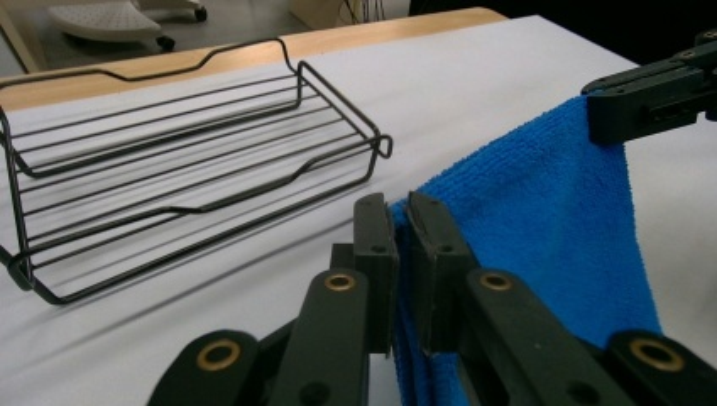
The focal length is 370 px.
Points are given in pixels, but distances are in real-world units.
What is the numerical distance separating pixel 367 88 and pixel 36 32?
1.824 metres

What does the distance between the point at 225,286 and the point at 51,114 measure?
215 millimetres

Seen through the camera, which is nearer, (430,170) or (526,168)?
(526,168)

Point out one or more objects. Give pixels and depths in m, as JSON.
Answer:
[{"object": "rack", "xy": [185, 153], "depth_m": 0.272}]

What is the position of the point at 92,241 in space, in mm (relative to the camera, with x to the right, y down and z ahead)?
(-156, 22, 213)

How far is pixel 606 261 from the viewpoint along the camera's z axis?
16.7cm

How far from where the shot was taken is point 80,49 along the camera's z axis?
4.842ft

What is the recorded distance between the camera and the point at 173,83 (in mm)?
330

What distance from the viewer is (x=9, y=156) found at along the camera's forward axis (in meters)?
0.206

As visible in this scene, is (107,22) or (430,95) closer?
(430,95)

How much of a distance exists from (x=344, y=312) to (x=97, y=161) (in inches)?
10.50

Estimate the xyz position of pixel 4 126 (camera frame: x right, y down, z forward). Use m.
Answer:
(-0.213, -0.046, 0.219)

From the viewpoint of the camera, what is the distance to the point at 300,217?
24.4 centimetres

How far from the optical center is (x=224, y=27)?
1781 mm

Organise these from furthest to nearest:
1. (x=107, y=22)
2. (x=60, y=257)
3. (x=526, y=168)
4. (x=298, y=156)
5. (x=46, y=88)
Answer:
1. (x=107, y=22)
2. (x=46, y=88)
3. (x=298, y=156)
4. (x=60, y=257)
5. (x=526, y=168)

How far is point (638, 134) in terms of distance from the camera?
0.513 feet

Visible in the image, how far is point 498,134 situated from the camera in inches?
13.37

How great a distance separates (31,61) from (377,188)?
132.7cm
